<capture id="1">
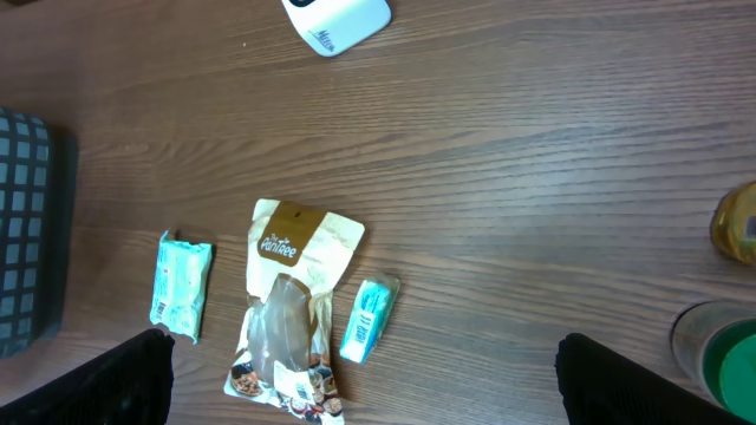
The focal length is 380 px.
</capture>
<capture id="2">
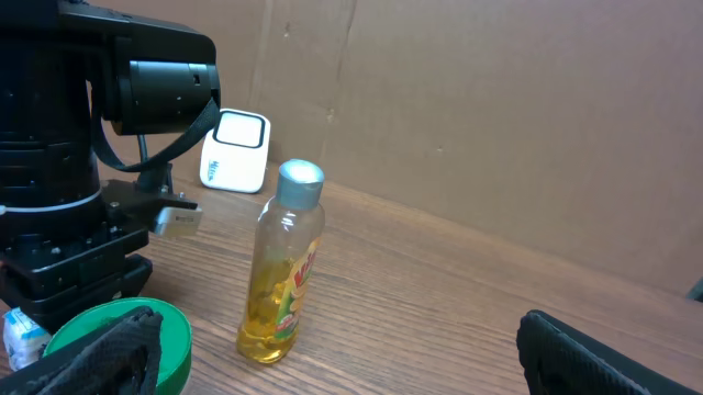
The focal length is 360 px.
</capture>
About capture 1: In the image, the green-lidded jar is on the right.
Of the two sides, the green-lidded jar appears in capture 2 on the left.
